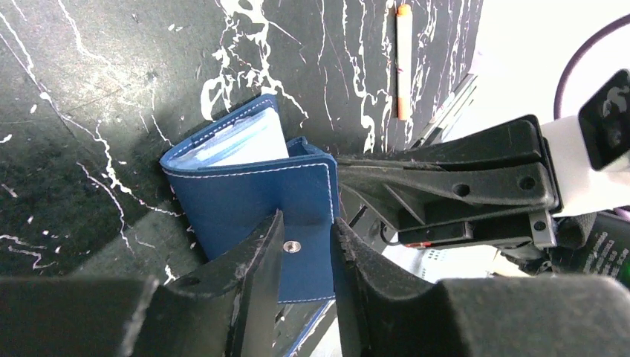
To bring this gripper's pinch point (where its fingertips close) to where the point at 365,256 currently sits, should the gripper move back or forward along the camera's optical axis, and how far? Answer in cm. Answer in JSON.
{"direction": "back", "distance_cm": 5.6}

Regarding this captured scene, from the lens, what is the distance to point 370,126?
31.9 centimetres

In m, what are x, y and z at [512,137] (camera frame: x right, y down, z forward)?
(0.118, -0.026, 0.186)

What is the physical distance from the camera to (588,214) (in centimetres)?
21.1

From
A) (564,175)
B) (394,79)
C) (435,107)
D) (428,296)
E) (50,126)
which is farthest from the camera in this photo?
(435,107)

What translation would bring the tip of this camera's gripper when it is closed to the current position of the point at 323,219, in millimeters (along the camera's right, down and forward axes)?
(9, 1, 11)

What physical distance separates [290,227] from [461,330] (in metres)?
0.13

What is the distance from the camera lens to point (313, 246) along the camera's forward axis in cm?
16.9

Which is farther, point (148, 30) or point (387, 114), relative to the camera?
point (387, 114)

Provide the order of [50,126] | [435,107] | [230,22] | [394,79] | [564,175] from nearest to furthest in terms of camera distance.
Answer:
1. [50,126]
2. [230,22]
3. [564,175]
4. [394,79]
5. [435,107]

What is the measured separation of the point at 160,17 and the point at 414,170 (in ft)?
0.50

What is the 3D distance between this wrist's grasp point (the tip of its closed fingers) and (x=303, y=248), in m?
0.03

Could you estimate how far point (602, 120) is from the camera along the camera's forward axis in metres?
0.17

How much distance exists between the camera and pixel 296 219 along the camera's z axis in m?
0.16

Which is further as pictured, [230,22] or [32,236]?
[230,22]

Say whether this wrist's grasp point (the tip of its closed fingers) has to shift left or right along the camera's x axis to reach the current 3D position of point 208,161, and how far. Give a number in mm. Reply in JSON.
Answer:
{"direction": "left", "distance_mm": 47}

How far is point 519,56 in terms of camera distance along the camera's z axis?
1.946 feet

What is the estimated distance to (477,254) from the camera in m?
0.59

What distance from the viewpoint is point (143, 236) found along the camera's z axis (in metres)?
0.15

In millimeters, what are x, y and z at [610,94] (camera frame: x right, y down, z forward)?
(155, -45, 164)

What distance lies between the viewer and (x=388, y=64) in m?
0.31

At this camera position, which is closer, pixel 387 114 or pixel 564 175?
pixel 564 175

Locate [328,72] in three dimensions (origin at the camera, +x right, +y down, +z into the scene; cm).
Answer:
(1.4, -7.9, 23.3)

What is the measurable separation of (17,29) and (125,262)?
10.0 cm

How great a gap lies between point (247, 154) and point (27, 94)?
0.301ft

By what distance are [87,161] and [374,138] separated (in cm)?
26.5

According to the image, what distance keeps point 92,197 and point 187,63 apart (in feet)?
0.23
